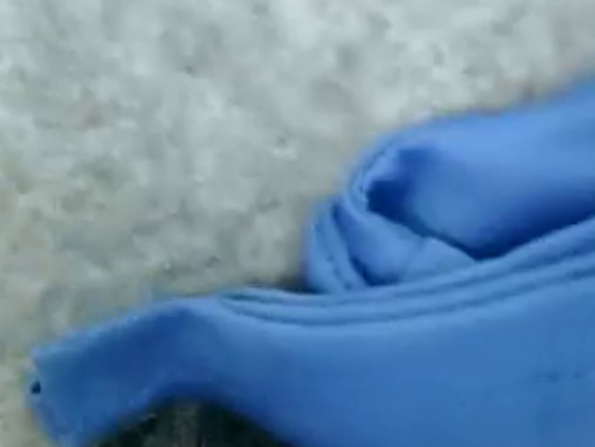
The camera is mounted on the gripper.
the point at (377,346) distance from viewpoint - 114 millimetres.
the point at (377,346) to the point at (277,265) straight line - 17 millimetres.
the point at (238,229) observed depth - 119 millimetres.
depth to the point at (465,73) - 113 millimetres.
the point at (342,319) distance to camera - 113 millimetres.
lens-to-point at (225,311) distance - 117 millimetres.
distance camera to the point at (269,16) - 110 millimetres.
